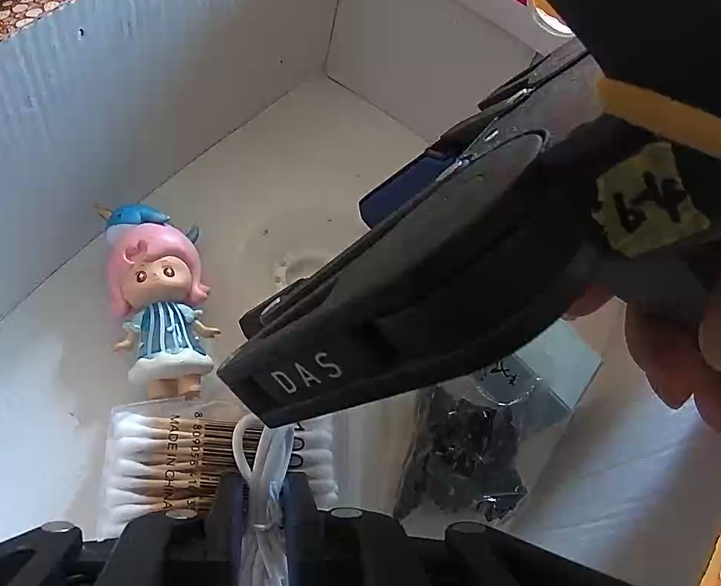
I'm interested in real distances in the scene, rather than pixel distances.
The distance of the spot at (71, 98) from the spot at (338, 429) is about 13.9 centimeters.
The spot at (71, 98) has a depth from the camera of 15.6 centimeters.
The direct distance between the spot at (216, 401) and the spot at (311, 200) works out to 10.7 centimeters.
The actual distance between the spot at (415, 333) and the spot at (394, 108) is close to 21.9 centimeters.
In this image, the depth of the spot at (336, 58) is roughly 28.2 centimeters.
